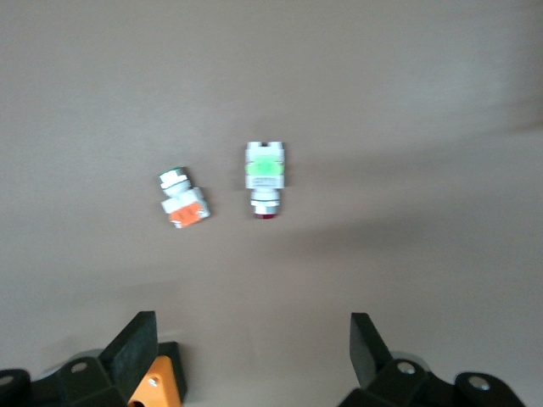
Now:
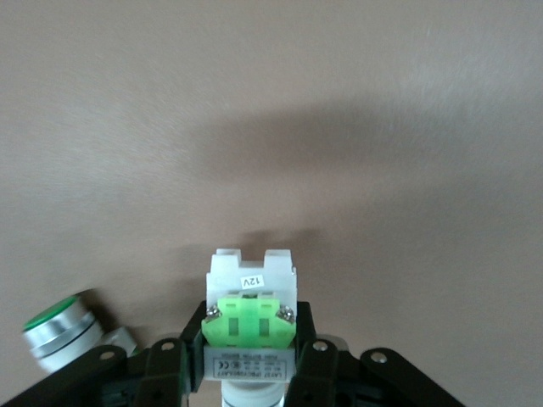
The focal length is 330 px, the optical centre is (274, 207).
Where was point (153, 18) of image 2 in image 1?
[224, 44]
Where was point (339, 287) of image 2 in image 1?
[301, 173]
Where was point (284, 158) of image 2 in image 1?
[277, 108]
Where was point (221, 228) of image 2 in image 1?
[247, 140]
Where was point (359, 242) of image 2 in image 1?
[311, 151]
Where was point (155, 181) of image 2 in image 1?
[218, 116]
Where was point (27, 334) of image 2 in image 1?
[160, 177]
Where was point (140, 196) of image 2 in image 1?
[211, 122]
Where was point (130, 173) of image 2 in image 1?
[207, 112]
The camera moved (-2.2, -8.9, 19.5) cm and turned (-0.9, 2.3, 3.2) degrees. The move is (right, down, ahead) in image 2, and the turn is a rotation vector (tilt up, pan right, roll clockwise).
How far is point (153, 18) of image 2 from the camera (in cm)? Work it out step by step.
Match in image 1: (224, 44)
Lens distortion: small
Corrected for the turn = (224, 44) rotated by (0.9, -2.3, -3.2) degrees = (201, 40)
Parallax in x = 201 - 153 = 48 px
Pixels from centre = 201 - 274 = -73 px
Depth = (focal length × move right - pixels from centre × move ahead) / parallax = (330 × (-2.2) - (-73) × 19.5) / 48 = (-726 - (-1423.5)) / 48 = 697.5 / 48 = 14.5 cm
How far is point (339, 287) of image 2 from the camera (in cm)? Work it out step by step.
Match in image 1: (301, 173)
Lens distortion: small
Corrected for the turn = (301, 173) rotated by (0.9, -2.3, -3.2) degrees = (286, 167)
Parallax in y = 167 - 287 = -120 px
Pixels from centre = 167 - 207 = -40 px
Depth = (focal length × move down - pixels from centre × move ahead) / parallax = (330 × (-8.9) - (-40) × 19.5) / (-120) = (-2937 - (-780)) / (-120) = -2157 / (-120) = 18.0 cm
